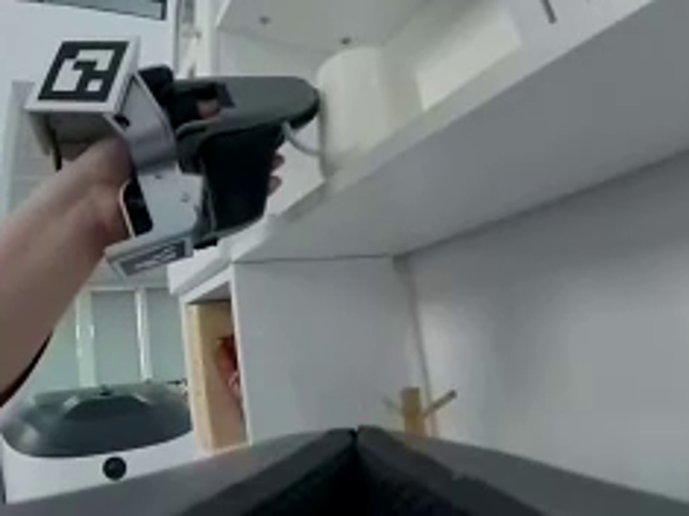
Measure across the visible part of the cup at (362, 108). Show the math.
True size: about 6.7 cm
Edge pixels: (322, 111), (413, 105)
Size in the image = sqrt((413 - 322)^2 + (111 - 105)^2) = 91 px
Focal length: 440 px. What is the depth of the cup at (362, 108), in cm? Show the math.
Distance = focal length * true size / size in the image = 440 * 6.7 / 91 = 32.4 cm
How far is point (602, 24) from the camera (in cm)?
14.2
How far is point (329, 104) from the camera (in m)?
0.321
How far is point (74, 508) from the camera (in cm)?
6.4
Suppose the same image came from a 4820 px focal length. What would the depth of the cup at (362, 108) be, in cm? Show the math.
Distance = focal length * true size / size in the image = 4820 * 6.7 / 91 = 354.9 cm
